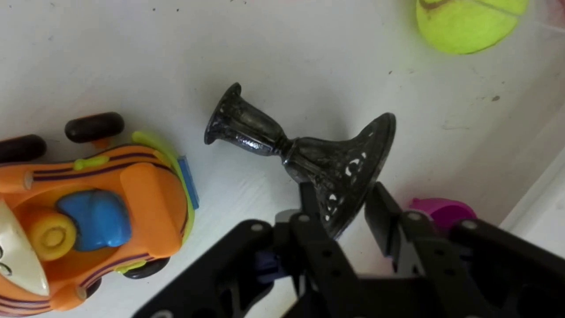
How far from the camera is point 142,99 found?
0.200m

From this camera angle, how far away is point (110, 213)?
0.155 m

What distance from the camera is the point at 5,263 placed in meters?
0.140

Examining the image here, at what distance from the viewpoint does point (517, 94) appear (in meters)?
0.268

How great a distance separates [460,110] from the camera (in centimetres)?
25.8

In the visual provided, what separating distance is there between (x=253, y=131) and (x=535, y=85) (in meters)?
0.246

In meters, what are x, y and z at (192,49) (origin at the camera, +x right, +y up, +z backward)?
(-0.058, 0.070, -0.202)

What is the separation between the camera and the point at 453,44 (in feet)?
0.705

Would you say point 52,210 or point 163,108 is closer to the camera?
point 52,210

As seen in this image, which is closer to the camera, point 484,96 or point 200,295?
point 200,295

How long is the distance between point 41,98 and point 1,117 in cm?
2.3

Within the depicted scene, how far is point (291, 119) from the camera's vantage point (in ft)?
0.743

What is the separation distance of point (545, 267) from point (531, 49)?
241 mm

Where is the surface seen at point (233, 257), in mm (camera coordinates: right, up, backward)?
(-16, -31, -102)

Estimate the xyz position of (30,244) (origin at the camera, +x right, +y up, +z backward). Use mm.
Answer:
(-110, -36, -141)

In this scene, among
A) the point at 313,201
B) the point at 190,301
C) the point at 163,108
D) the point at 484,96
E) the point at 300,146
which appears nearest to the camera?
the point at 190,301

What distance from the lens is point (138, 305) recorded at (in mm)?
224

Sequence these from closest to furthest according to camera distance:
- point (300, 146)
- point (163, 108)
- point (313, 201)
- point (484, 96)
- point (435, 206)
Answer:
point (313, 201)
point (300, 146)
point (163, 108)
point (435, 206)
point (484, 96)

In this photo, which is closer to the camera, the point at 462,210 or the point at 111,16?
the point at 111,16

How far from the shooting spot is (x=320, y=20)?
219 millimetres

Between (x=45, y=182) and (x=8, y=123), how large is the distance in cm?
7.0

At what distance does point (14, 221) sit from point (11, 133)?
78 millimetres

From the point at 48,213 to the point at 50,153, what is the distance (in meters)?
0.058
